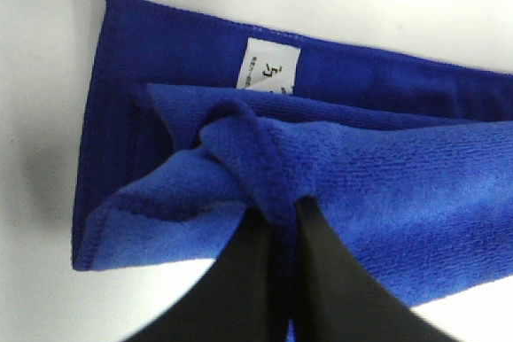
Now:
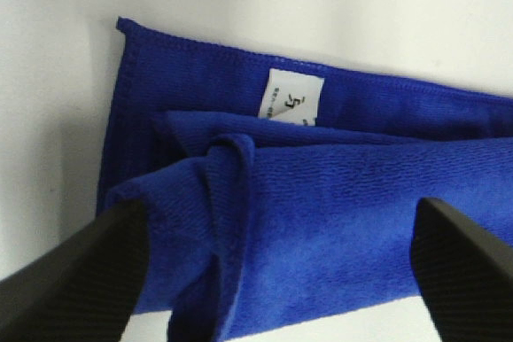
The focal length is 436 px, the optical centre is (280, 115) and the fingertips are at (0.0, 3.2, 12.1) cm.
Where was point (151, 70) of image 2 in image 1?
[131, 36]
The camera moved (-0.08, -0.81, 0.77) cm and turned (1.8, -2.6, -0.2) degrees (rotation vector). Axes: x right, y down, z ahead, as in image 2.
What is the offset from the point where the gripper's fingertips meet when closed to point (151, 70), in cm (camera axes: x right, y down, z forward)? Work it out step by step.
Match in image 1: (131, 36)
Lens distortion: small
Without the rotation = (131, 36) rotated by (-1.8, 2.6, 0.2) degrees = (154, 51)
Parallax in y = 51 − 70 = -19 px
Pixels from centre = 51 − 115 = -64 px
Depth = (focal length × move down − pixels from centre × move ahead) / parallax = (436 × (-0.81) − (-64) × 0.77) / (-19) = (-353.16 − (-49.28)) / (-19) = -303.88 / (-19) = 16.0 cm
Right of the camera = (x − centre x) × depth / focal length = (151 − 280) × 16.0 / 436 = -4.7 cm
Down from the camera = (y − centre y) × depth / focal length = (70 − 115) × 16.0 / 436 = -1.7 cm
From the fingertips = (right, down, depth) − fingertips = (-4.7, -1.7, 16.0) − (0.0, 3.2, 12.1) = (-4.7, -4.9, 3.9) cm
Is that point where the fingertips would close? no
